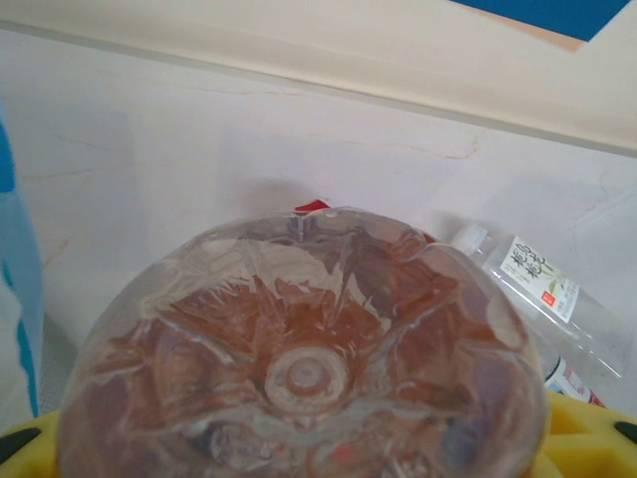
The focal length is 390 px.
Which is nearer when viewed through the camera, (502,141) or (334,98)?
(334,98)

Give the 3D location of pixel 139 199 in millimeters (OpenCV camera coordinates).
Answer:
(-160, -35, 347)

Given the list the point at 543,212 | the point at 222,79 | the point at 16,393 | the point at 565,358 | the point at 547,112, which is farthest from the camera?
the point at 547,112

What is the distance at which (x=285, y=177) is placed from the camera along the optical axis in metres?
0.404

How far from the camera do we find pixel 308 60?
470 millimetres

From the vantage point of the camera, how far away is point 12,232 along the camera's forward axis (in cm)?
30.3

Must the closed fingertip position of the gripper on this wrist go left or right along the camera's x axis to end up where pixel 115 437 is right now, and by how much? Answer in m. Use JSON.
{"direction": "left", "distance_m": 0.033}

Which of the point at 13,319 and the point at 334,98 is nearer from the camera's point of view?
the point at 13,319

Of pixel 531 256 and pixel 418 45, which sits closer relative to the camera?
pixel 531 256

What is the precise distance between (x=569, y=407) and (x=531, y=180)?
0.526 metres

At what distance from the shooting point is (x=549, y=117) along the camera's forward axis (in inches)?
22.93

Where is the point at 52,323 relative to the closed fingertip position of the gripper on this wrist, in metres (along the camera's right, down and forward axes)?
(-0.197, 0.027, 0.191)

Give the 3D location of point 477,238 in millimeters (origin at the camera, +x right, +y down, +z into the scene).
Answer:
(158, 0, 390)

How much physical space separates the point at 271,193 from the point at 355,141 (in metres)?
0.131

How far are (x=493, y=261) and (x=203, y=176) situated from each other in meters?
0.291

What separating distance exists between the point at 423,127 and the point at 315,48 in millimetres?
168

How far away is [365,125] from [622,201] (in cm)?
40.2

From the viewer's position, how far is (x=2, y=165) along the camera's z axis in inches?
12.72

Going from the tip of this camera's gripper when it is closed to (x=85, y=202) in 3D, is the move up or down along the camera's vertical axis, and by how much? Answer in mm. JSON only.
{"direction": "up", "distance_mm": 65}

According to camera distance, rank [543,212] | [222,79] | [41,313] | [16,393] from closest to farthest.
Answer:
[16,393], [41,313], [222,79], [543,212]

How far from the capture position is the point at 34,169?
0.332 meters

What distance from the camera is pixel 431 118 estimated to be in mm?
516

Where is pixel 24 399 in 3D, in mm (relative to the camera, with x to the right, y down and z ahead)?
(-197, 108, 259)

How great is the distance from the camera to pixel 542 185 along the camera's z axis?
0.524 metres

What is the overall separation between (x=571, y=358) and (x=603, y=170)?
357 mm

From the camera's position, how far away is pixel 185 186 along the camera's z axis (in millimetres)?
366

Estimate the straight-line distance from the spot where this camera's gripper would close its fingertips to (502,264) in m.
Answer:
0.330
